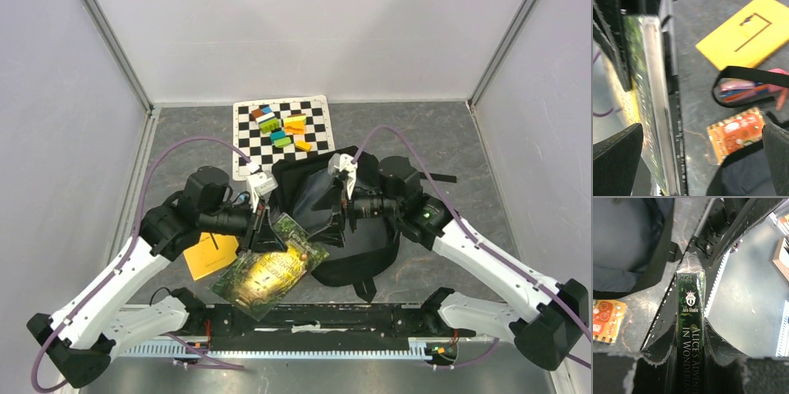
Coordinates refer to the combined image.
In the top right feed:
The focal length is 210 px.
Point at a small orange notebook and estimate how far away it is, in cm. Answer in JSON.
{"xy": [736, 132], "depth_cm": 39.5}
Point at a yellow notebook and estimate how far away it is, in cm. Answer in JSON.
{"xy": [752, 31], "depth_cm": 48.2}
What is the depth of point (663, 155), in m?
0.16
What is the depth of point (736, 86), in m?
0.40
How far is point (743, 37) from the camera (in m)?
0.48
